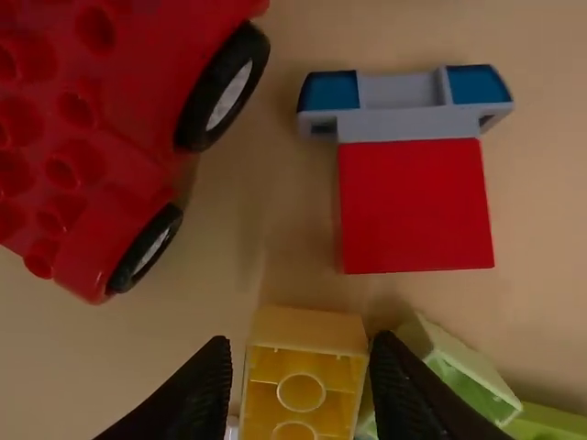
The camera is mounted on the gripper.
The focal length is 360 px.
> Determine which of the yellow block at x=303, y=393 and the light green block at x=463, y=371 is farther from the gripper's fingertips and name it.
The light green block.
> Say left or right: where is the red block at x=417, y=206 relative to the gripper in the picture?
Right.
> For the red block at x=417, y=206 to reach the light green block at x=463, y=371, which vertical direction in the image does it need to move?
Down.
